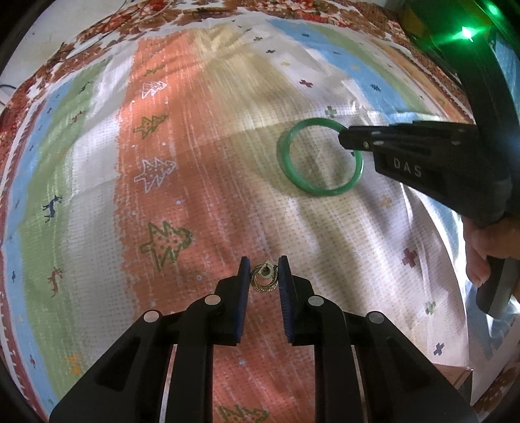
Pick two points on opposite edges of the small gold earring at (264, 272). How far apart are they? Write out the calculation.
Physical size ≈ 2.0 cm
Edge pixels: (264, 262), (264, 292)
Size in pixels = 292 − 262 = 30 px
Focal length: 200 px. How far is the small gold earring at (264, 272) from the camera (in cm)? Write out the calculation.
Depth = focal length × physical size ÷ size in pixels = 200 × 2.0 ÷ 30 = 13.3 cm
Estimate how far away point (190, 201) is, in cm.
14.8
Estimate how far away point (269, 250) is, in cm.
14.0
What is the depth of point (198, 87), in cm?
19.8
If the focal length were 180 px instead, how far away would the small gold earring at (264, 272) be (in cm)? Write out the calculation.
Depth = focal length × physical size ÷ size in pixels = 180 × 2.0 ÷ 30 = 12.0 cm
